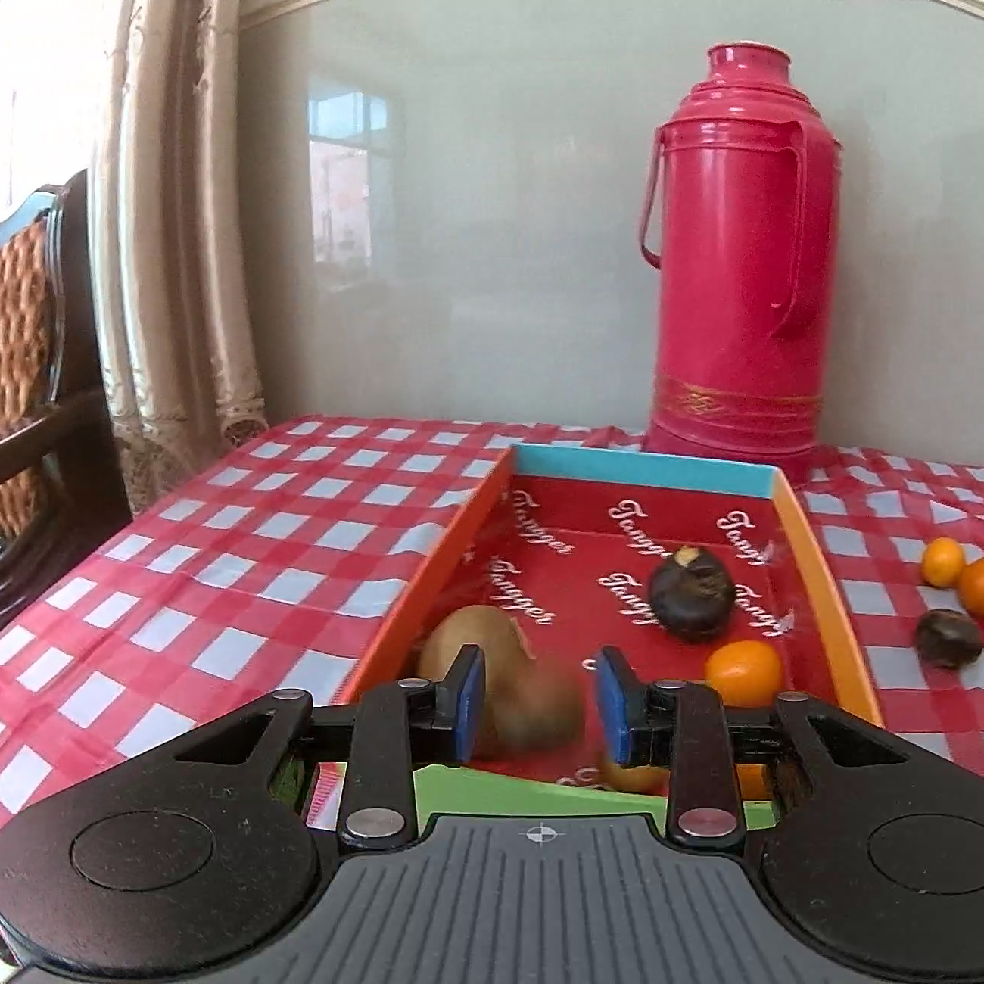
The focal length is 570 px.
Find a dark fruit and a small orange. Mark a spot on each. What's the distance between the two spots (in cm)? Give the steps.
Dark fruit: at (692, 599), depth: about 26.3 cm
Small orange: at (743, 671), depth: about 21.2 cm
Difference in the image plane: about 2.5 cm
Depth difference = 26.3 - 21.2 = 5.1 cm
Distance = sqrt(difference in the image plane^2 + depth difference^2) = sqrt(2.5^2 + 5.1^2) = 5.7 cm
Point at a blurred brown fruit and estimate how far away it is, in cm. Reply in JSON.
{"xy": [543, 705], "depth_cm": 19.1}
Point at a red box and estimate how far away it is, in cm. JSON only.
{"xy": [819, 561], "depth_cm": 22.7}
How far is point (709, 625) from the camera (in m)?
0.259
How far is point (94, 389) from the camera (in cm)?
54.8
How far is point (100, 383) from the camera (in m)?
0.559
